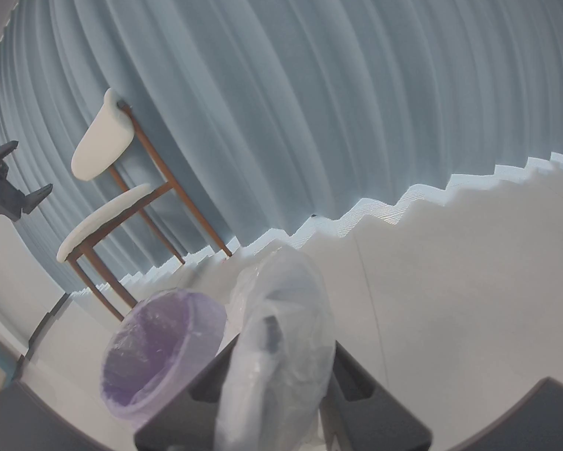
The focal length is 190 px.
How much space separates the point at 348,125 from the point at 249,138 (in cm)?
29.8

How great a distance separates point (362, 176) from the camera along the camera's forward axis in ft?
1.98

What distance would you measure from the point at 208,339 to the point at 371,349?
0.961ft

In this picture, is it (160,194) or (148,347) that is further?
(160,194)

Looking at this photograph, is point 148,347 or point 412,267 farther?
point 412,267

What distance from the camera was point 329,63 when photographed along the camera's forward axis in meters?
0.42

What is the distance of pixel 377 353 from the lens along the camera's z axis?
0.29m

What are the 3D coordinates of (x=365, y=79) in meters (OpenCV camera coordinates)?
(0.206, -0.363, 0.383)

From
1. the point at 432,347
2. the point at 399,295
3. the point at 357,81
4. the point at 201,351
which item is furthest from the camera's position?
the point at 357,81

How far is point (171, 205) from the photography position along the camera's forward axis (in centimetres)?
78.4

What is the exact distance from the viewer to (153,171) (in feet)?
2.39

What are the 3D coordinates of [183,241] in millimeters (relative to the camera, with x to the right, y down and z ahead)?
(-483, 77, 878)

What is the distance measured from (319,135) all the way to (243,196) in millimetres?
352

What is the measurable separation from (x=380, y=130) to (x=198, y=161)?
1.855 ft

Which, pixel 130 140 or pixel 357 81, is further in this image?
pixel 130 140

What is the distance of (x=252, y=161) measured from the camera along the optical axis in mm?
554

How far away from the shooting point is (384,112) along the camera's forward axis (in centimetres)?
43.5

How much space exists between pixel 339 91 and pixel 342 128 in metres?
0.11

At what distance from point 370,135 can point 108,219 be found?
73.1cm

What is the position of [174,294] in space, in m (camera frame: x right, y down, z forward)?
(-0.182, 0.115, 0.290)

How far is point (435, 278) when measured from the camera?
33.7cm

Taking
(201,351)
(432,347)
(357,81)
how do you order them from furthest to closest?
(357,81) > (432,347) > (201,351)

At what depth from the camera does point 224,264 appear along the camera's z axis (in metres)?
0.78
